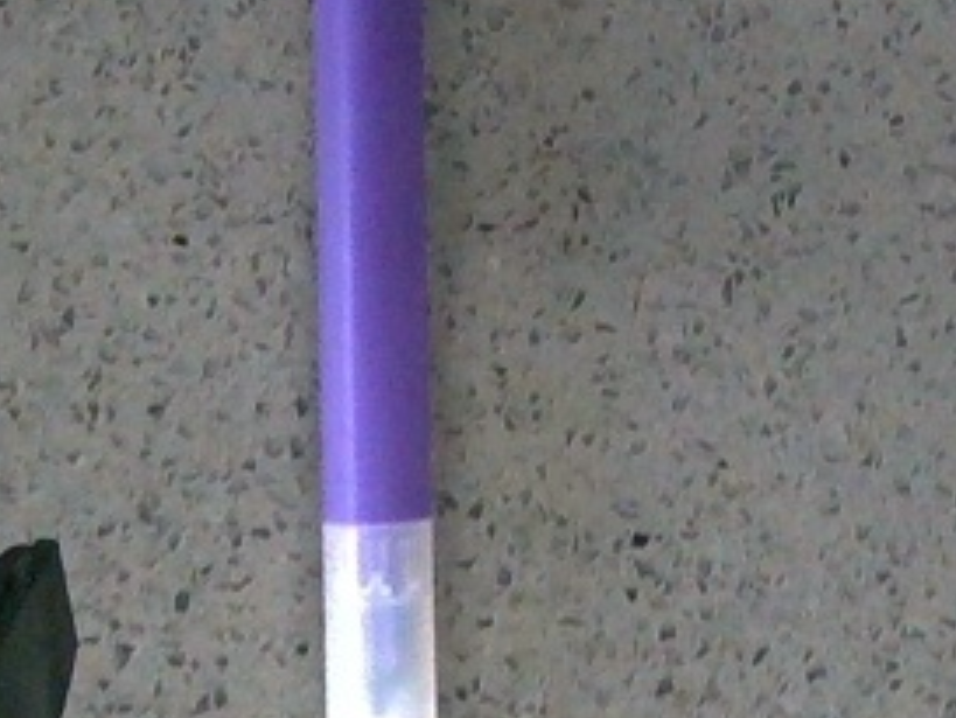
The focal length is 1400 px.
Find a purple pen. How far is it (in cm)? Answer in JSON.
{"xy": [372, 236], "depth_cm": 19.3}
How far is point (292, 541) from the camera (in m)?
0.200
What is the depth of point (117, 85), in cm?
20.4
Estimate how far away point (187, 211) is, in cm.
20.3
